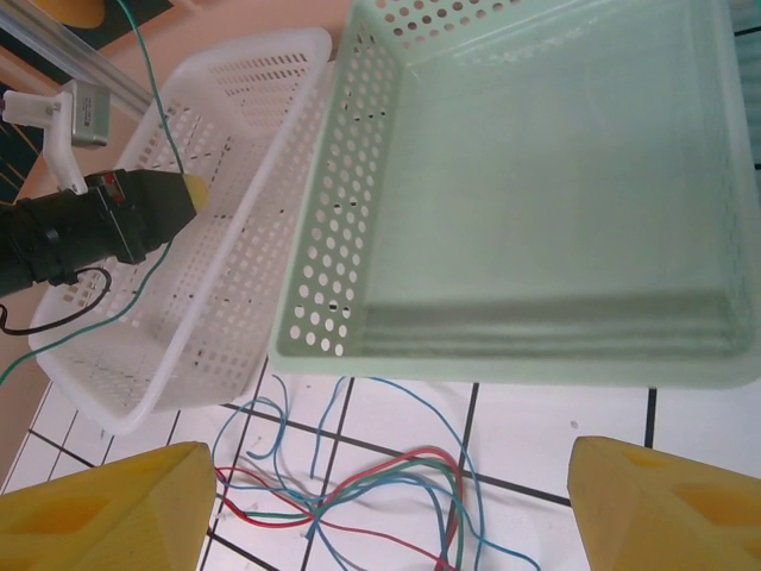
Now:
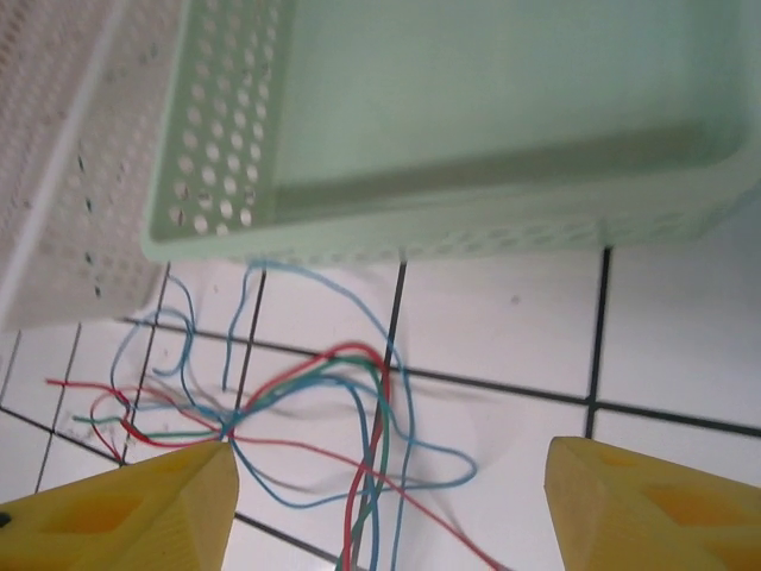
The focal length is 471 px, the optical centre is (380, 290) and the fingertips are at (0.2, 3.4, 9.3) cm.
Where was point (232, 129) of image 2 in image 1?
[338, 260]
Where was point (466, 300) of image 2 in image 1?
[531, 420]
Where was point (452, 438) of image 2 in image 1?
[519, 542]
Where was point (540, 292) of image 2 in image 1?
[595, 419]
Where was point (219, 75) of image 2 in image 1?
[332, 219]
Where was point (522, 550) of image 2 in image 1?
out of view
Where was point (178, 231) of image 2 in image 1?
[296, 345]
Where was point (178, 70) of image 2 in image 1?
[304, 218]
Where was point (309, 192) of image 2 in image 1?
[396, 311]
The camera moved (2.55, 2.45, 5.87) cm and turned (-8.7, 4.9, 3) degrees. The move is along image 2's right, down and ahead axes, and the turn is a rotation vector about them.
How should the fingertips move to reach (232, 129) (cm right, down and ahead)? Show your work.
In image 1: (338, 260)
Lens distortion: small
Without the rotation = (338, 260) rotated by (8.7, -4.9, -3) degrees = (292, 190)
Disparity in y = 190 - 129 = 61 px
Pixels from centre = 190 - 290 = -100 px
Depth = (focal length * move down - pixels from centre * move ahead) / disparity = (471 * 2.45 - (-100) * 5.87) / 61 = (1153.95 - (-587)) / 61 = 1740.95 / 61 = 28.5 cm
Right of the camera = (x - centre x) * depth / focal length = (232 - 380) * 28.5 / 471 = -9.0 cm
Down from the camera = (y - centre y) * depth / focal length = (129 - 290) * 28.5 / 471 = -9.7 cm
Offset = (right, down, depth) - fingertips = (-9.0, -9.7, 28.5) - (0.2, 3.4, 9.3) = (-9.2, -13.1, 19.2) cm
Would the fingertips close on that exact spot? no
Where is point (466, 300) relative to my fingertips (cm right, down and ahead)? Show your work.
In image 1: (531, 420)
Lens distortion: small
Without the rotation = (531, 420) rotated by (8.7, -4.9, -3) degrees = (488, 337)
Disparity in y = 337 - 300 = 37 px
Pixels from centre = 337 - 290 = 47 px
Depth = (focal length * move down - pixels from centre * move ahead) / disparity = (471 * 2.45 - 47 * 5.87) / 37 = (1153.95 - 275.89) / 37 = 878.06 / 37 = 23.7 cm
Right of the camera = (x - centre x) * depth / focal length = (466 - 380) * 23.7 / 471 = 4.3 cm
Down from the camera = (y - centre y) * depth / focal length = (300 - 290) * 23.7 / 471 = 0.5 cm
Offset = (right, down, depth) - fingertips = (4.3, 0.5, 23.7) - (0.2, 3.4, 9.3) = (4.1, -2.9, 14.4) cm
Would the fingertips close on that exact spot? no
